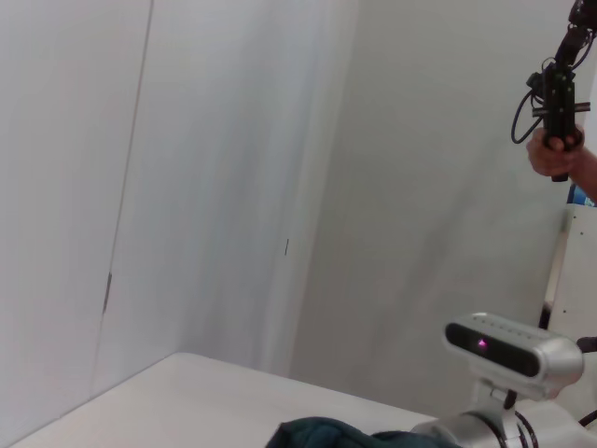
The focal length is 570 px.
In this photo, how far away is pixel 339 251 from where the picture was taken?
1.589m

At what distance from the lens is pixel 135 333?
68.1 centimetres

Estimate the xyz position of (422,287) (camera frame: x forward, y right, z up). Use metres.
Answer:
(1.548, 0.352, -0.165)

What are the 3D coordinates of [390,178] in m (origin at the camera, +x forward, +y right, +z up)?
(1.552, 0.267, 0.131)

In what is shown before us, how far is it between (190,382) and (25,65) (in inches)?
17.96

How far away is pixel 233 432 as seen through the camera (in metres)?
0.625

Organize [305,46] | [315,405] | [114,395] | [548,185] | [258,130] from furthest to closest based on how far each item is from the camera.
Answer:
[548,185] → [305,46] → [258,130] → [315,405] → [114,395]

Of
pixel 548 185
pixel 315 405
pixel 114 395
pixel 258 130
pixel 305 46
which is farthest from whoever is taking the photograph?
pixel 548 185

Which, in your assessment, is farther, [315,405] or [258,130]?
[258,130]

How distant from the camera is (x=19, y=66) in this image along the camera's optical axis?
0.414 metres

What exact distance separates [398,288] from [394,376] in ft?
0.801

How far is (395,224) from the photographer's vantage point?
155.5 centimetres

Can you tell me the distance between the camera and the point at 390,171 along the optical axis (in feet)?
5.089

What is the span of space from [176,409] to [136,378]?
0.293ft

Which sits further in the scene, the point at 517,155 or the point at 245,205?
the point at 517,155

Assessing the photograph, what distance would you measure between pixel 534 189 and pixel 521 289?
0.870 feet

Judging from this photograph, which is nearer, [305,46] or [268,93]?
[268,93]

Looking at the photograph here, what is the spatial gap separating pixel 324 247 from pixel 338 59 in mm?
511

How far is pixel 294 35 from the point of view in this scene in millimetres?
1013

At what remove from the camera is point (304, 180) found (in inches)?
52.31

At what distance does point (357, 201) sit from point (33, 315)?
1.165m

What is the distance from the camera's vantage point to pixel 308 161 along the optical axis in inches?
51.94

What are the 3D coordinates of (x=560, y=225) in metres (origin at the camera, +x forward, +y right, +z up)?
(1.479, 0.689, 0.003)
